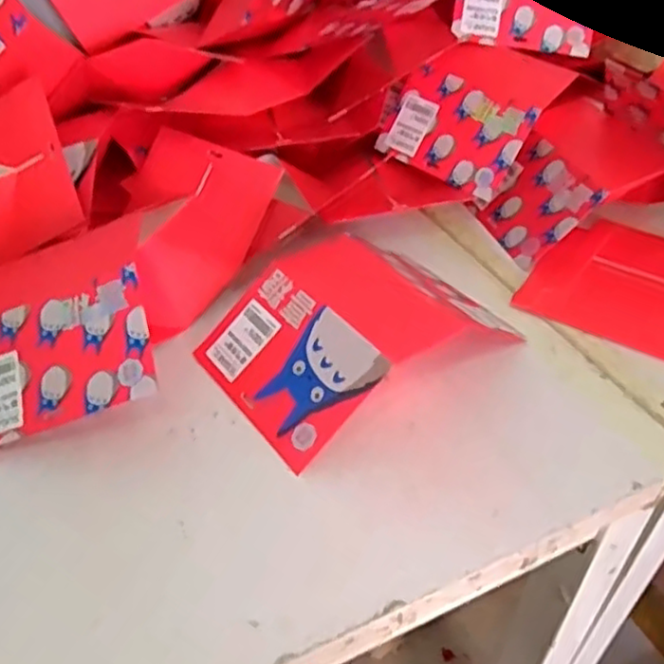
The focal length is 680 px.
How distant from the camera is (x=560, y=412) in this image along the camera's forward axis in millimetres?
507

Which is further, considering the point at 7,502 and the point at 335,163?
the point at 335,163

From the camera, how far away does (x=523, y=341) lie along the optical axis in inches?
21.96

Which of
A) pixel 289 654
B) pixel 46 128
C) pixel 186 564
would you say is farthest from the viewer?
pixel 46 128

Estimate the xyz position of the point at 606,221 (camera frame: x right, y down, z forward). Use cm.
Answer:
(27.5, -11.1, 68.5)

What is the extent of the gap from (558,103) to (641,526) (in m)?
0.415

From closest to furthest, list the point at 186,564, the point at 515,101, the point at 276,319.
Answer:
the point at 186,564, the point at 276,319, the point at 515,101

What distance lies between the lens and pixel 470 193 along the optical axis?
68.7 cm

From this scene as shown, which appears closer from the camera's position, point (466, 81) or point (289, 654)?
point (289, 654)

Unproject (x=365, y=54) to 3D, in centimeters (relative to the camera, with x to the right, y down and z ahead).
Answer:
(3.5, -28.9, 71.3)

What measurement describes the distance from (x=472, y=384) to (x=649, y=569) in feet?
0.868

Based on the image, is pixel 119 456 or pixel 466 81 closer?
pixel 119 456

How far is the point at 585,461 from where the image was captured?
0.473 meters

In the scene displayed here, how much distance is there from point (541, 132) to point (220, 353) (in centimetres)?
39.9

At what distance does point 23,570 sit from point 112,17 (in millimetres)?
571

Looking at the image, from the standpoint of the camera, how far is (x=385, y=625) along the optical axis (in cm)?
39.1

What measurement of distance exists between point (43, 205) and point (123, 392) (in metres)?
0.270

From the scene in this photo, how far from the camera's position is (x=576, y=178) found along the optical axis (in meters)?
0.639

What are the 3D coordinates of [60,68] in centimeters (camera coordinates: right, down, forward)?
(-27.0, -26.1, 67.9)

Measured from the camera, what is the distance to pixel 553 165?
0.662 meters

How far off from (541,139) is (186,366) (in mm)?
417

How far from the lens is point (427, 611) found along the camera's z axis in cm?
40.0

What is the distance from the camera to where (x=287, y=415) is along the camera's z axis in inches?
18.93
